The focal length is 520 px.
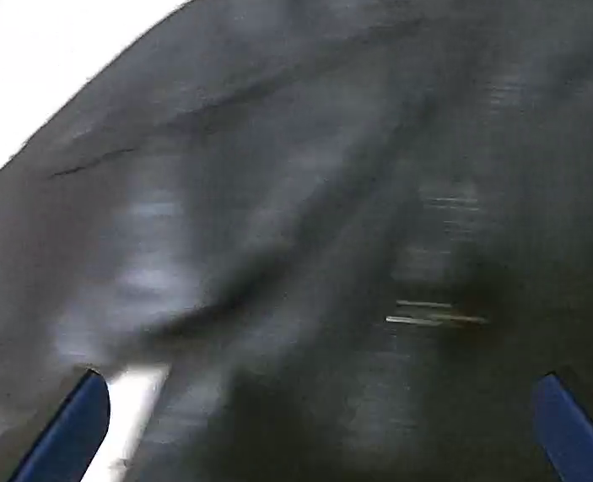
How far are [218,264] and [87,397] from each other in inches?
3.92

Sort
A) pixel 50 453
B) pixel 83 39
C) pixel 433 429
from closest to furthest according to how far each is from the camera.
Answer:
1. pixel 50 453
2. pixel 433 429
3. pixel 83 39

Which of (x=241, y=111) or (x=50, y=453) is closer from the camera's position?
(x=50, y=453)

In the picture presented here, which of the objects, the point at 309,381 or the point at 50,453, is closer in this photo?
the point at 50,453

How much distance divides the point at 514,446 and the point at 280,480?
0.263 feet

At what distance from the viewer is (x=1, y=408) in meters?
0.211

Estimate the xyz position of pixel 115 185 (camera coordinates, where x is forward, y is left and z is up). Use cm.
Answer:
(21.5, 7.9, 2.4)

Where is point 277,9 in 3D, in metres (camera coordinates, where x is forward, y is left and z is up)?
(0.222, 0.009, 0.106)

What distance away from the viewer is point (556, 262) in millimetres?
164

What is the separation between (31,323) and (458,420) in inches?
7.17

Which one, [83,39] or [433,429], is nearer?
[433,429]

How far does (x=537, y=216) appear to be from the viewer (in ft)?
0.554

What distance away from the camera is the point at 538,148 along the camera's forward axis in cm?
17.3

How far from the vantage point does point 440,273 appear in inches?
6.80

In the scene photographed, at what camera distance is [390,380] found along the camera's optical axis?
6.65 inches

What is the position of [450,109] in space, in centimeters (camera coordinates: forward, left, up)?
(18.3, -5.7, 4.9)

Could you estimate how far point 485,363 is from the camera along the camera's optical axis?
16.3 centimetres

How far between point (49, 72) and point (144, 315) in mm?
158

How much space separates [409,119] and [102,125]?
0.466 ft

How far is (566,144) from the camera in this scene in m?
0.170

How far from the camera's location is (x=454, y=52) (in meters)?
0.187

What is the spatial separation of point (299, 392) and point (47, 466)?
0.342ft

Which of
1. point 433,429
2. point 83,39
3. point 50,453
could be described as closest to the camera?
point 50,453
